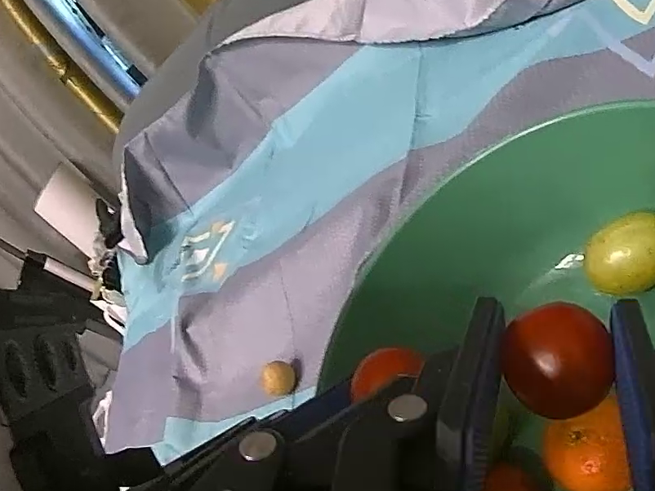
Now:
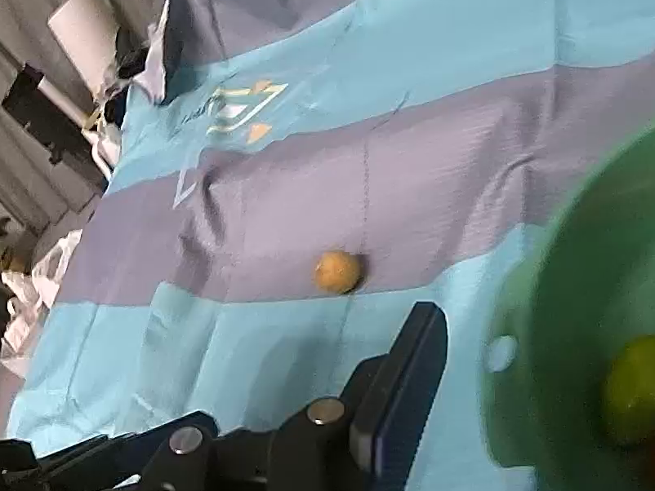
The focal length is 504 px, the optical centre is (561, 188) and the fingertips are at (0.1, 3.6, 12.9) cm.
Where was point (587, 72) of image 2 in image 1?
[435, 149]
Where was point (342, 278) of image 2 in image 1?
[280, 382]
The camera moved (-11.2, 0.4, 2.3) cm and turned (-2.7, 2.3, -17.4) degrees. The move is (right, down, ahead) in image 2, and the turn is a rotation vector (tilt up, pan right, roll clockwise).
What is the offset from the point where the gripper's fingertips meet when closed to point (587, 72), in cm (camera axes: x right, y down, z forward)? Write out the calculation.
In image 1: (435, 149)
Lens distortion: small
Corrected for the turn = (435, 149) rotated by (2.7, -2.3, 17.4) degrees = (434, 85)
Shift in x = 434 - 587 = -153 px
Pixels from centre = 434 - 561 = -127 px
Depth = (focal length × move right - pixels from centre × move ahead) / shift = (504 × (-11.2) - (-127) × 2.3) / (-153) = (-5644.8 - (-292.1)) / (-153) = -5352.7 / (-153) = 35.0 cm
Right of the camera = (x - centre x) × depth / focal length = (587 - 561) × 35.0 / 504 = 1.8 cm
Down from the camera = (y - centre y) × depth / focal length = (72 - 188) × 35.0 / 504 = -8.1 cm
From the fingertips = (right, down, depth) - fingertips = (1.8, -8.1, 35.0) - (0.1, 3.6, 12.9) = (1.7, -11.7, 22.1) cm
Between the fingers? no
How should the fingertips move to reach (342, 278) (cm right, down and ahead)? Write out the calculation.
In image 1: (280, 382)
Lens distortion: too large to triangulate
Depth ≈ 26.3 cm
Right of the camera ≈ -12.4 cm
Down from the camera ≈ 5.1 cm
From the fingertips = (right, down, depth) - fingertips = (-12.4, 5.1, 26.3) - (0.1, 3.6, 12.9) = (-12.5, 1.5, 13.4) cm
Between the fingers? no
